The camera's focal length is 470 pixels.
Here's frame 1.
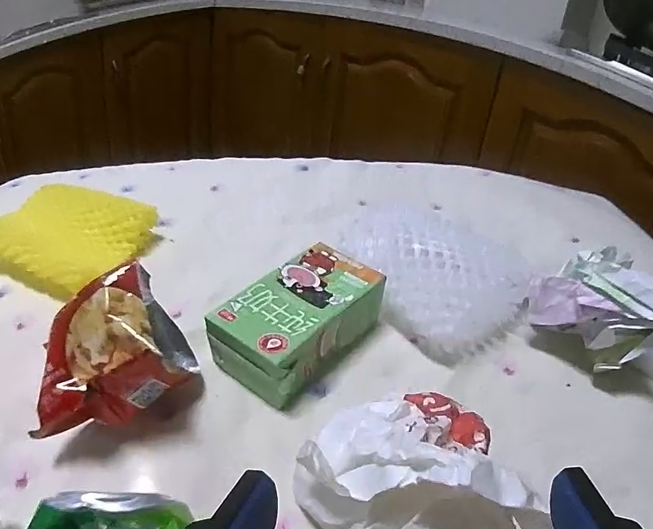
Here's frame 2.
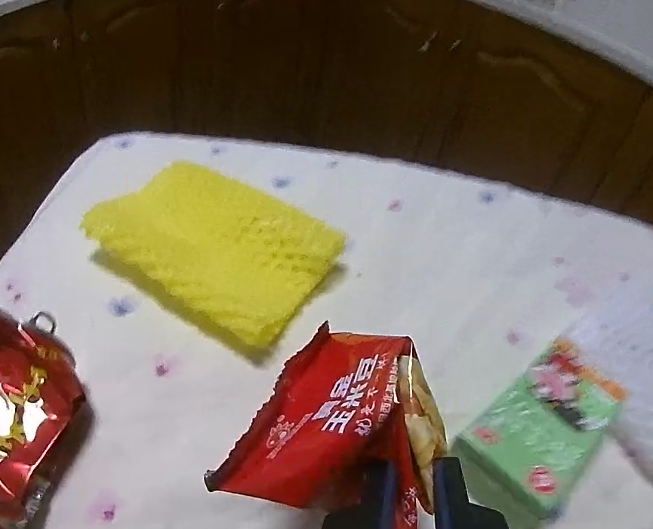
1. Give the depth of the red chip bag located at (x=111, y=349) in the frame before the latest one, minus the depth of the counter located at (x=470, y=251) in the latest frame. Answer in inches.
-4.7
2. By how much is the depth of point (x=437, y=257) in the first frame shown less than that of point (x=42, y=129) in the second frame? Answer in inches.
24.0
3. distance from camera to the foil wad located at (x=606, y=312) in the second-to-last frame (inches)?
8.3
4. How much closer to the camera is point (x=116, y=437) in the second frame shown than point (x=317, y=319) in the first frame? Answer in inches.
1.5
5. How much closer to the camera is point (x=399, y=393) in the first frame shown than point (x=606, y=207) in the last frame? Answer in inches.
22.1
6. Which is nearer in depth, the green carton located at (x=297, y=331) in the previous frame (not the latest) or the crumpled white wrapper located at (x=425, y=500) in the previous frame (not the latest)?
crumpled white wrapper
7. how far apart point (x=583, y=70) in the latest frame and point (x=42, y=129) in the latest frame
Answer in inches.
44.7
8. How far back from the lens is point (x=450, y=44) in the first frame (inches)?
33.0
